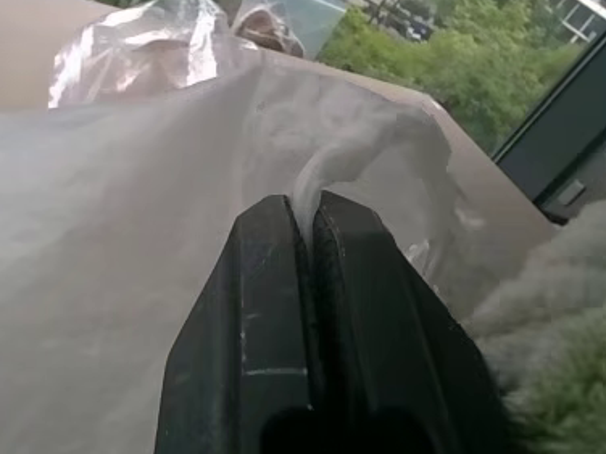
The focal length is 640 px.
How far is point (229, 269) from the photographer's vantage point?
74mm

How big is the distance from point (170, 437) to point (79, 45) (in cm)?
38.1

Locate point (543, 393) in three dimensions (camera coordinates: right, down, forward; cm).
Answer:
(2.6, 1.8, 7.3)

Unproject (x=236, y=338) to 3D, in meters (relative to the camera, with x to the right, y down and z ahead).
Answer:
(-0.007, 0.011, 0.064)

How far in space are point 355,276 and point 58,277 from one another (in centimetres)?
5.7

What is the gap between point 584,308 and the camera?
0.08 metres

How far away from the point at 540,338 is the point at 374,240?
2.2 centimetres

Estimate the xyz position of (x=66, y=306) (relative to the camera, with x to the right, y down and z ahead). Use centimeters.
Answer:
(-3.7, 1.3, 9.9)

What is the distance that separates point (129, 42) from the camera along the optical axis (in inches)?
15.61

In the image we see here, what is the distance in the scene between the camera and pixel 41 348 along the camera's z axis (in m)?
0.09

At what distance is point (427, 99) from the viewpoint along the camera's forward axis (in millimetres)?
972

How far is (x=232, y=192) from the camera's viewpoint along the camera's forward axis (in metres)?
0.12

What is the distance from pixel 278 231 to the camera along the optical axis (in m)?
0.08

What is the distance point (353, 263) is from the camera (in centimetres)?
7.2

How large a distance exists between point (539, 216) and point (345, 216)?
0.83 meters

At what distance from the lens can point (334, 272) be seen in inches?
2.84
